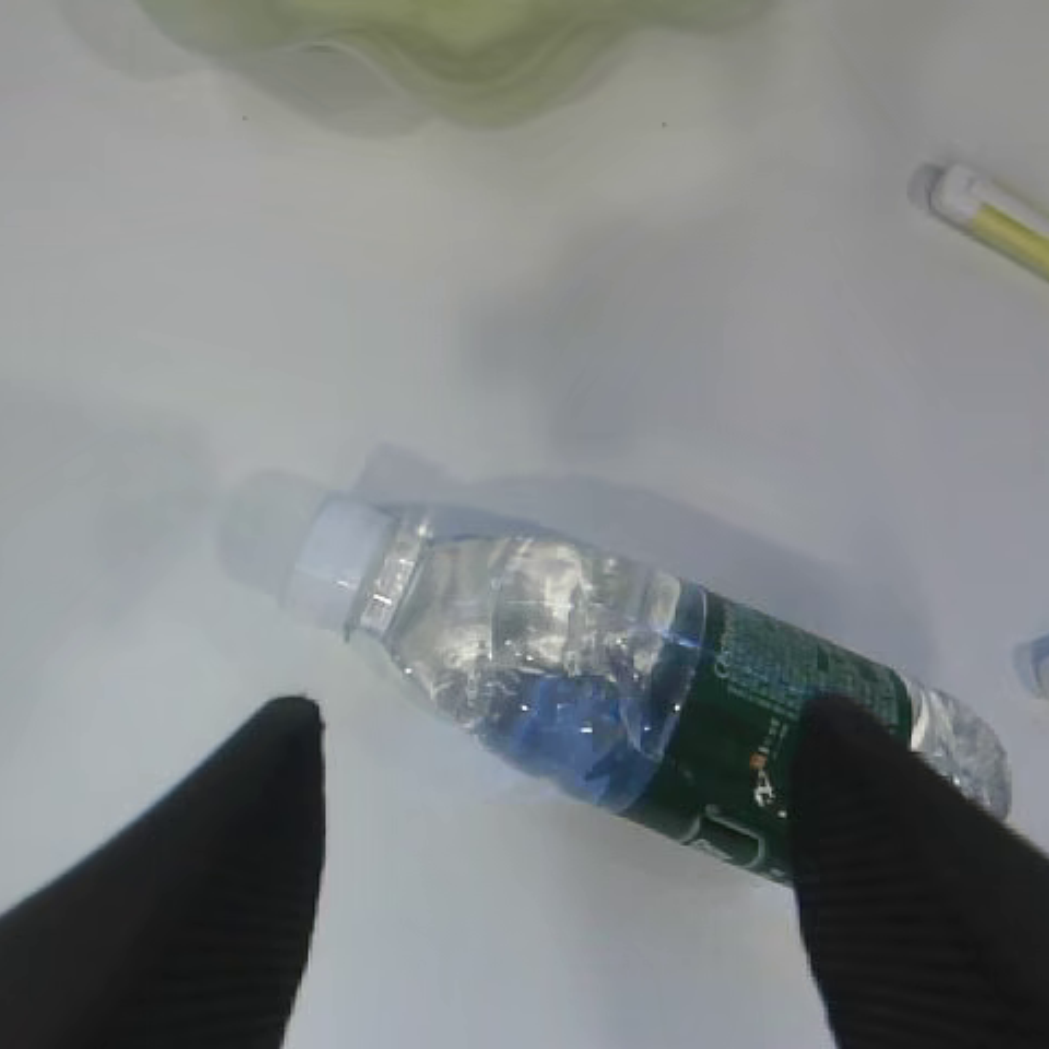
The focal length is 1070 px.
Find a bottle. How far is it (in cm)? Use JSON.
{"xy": [630, 687], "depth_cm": 24.7}
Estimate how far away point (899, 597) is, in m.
0.314
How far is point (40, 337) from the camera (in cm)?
29.3
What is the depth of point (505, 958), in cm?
28.8
